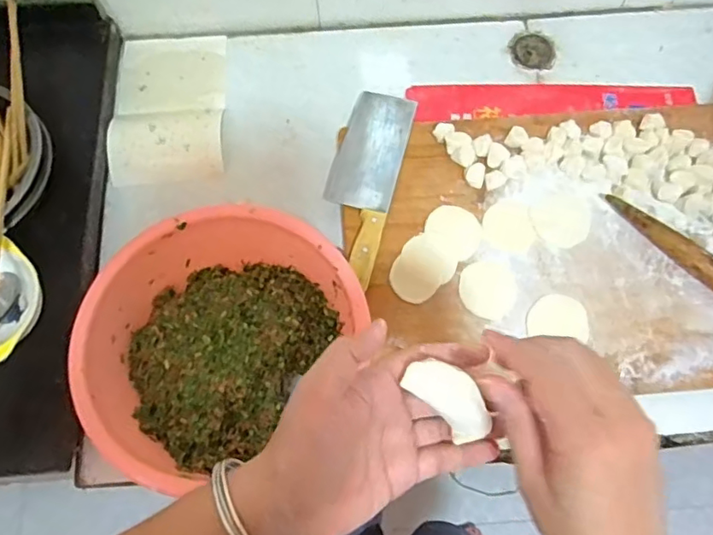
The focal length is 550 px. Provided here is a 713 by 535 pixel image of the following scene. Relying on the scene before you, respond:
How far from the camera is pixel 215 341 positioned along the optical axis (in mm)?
595

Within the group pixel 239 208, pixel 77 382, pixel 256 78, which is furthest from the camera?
pixel 256 78

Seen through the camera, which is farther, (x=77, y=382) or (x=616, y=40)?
(x=616, y=40)

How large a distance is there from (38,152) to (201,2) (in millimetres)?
338

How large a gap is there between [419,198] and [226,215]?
0.779 feet

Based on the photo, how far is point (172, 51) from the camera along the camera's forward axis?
2.586 ft

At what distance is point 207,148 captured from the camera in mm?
734

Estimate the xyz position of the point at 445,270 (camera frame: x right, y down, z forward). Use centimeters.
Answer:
(10.6, 0.4, 65.7)

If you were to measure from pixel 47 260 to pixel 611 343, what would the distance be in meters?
0.660

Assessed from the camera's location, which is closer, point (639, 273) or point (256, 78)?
point (639, 273)

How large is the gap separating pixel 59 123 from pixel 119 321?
26.2 cm

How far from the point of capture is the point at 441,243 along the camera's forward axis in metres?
0.668

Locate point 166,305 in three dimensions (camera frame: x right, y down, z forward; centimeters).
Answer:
(-21.1, 4.2, 62.3)

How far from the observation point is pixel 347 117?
770 millimetres

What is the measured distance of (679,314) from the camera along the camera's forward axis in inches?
24.99

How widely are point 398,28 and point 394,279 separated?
411 mm

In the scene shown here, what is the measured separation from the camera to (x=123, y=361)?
2.028 feet

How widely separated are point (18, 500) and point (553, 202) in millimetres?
1299

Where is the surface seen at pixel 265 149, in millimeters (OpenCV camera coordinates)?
(-121, -159, 749)

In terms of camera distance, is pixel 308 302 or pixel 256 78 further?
pixel 256 78

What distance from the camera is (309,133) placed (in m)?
0.758

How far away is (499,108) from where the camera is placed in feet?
2.506

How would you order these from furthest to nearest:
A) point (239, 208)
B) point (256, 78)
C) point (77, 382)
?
point (256, 78) > point (239, 208) > point (77, 382)
